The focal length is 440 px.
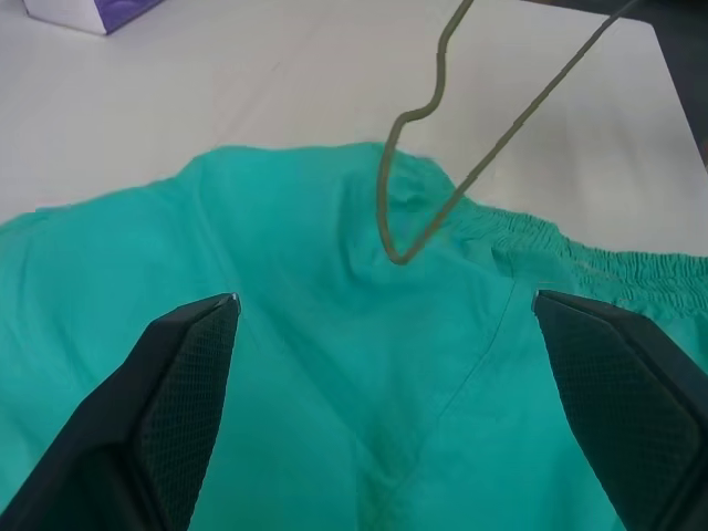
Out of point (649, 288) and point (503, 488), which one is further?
point (649, 288)

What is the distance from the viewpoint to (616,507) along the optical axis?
0.238 feet

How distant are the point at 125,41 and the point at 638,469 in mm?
475

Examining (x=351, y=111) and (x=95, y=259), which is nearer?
(x=95, y=259)

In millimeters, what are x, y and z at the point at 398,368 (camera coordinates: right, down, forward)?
(20, 45, 196)

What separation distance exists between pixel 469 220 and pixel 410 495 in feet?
0.55

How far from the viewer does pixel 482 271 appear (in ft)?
0.74

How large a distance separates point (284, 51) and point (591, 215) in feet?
0.99

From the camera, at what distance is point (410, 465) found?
0.563ft

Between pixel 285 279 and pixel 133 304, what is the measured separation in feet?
0.25

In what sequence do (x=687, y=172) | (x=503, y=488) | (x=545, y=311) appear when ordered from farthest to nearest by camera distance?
(x=687, y=172) > (x=503, y=488) > (x=545, y=311)

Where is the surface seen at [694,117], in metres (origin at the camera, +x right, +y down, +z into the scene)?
(0.315, -0.140, 0.397)

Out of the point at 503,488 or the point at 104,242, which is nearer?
the point at 503,488

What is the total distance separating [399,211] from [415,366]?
0.10 m

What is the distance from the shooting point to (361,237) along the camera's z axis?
24.4 centimetres

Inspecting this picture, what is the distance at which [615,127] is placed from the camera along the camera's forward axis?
1.236 ft

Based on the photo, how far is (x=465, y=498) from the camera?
0.17 metres

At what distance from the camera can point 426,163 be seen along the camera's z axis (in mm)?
296

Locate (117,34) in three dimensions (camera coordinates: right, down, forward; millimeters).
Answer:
(-217, -217, 398)

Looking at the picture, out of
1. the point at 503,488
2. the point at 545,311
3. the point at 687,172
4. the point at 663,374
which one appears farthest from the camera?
the point at 687,172

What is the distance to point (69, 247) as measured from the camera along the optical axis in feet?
0.74

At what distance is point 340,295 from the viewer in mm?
224

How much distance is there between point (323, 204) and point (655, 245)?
21.9 cm
